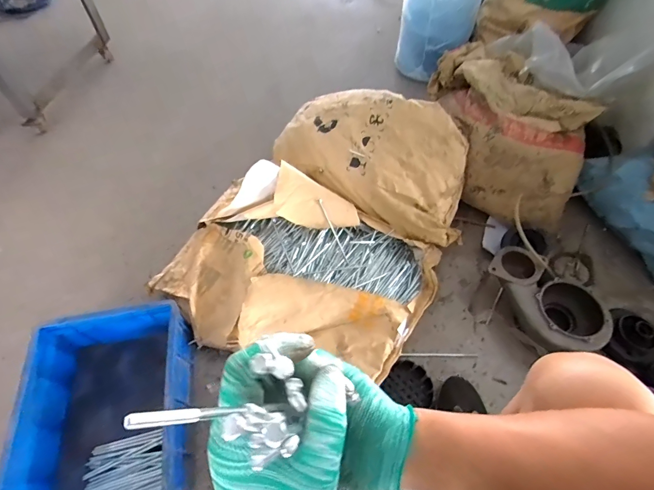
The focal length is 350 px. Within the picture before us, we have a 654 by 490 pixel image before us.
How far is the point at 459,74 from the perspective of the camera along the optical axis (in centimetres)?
105.9

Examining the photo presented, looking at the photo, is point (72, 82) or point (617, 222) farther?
point (72, 82)

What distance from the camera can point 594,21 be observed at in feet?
3.789

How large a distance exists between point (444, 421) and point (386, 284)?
65.2 cm

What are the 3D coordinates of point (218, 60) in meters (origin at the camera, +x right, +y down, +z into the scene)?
(-0.401, -0.684, 1.310)

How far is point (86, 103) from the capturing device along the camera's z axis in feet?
4.512

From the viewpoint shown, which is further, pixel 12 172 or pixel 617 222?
pixel 12 172

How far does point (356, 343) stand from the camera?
0.817m

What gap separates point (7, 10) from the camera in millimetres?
1721

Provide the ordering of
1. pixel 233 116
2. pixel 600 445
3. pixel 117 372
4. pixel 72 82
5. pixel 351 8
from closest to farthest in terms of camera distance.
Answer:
pixel 600 445 → pixel 117 372 → pixel 233 116 → pixel 72 82 → pixel 351 8

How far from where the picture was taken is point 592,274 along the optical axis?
0.992 m

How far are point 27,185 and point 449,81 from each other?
141.6 cm

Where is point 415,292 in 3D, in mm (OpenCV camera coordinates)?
(222, 119, 886)

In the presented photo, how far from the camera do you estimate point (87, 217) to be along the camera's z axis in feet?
3.533

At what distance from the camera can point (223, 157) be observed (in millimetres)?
1196

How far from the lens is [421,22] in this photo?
1291 mm

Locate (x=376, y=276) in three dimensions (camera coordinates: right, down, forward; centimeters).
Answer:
(13.2, 8.5, 94.7)

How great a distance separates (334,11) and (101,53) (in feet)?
3.713

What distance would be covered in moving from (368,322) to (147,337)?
52.8 cm

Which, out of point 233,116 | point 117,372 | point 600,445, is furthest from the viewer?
point 233,116

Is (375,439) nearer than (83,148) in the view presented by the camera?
Yes

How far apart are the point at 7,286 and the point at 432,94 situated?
1388 millimetres

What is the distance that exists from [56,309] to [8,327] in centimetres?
12.3
